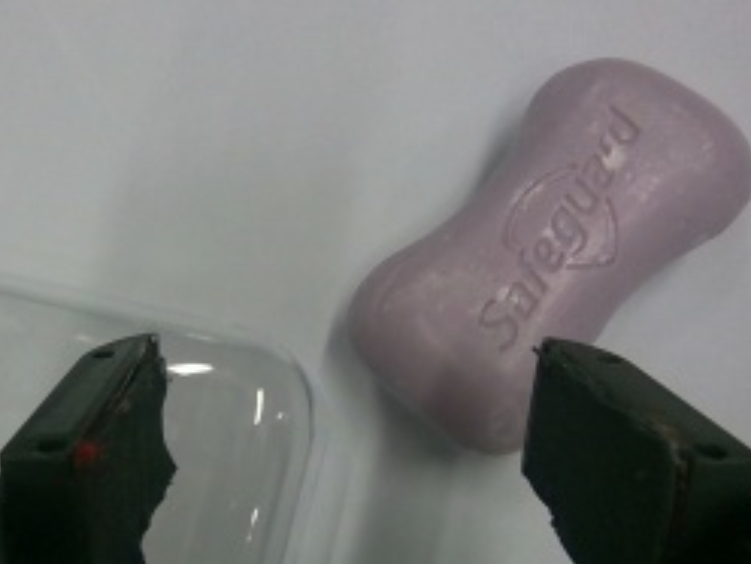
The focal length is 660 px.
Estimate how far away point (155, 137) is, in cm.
18.9
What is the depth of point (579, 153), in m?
0.14
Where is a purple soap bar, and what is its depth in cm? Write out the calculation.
Pixel: (625, 180)
Edge pixels: (405, 401), (693, 93)
Apparent size = sqrt((693 - 405)**2 + (401 - 93)**2) = 422 px
Physical size ~ 8.8 cm
Distance = focal length * physical size / apparent size = 660 * 8.8 / 422 = 13.8 cm
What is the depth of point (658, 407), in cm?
7.7
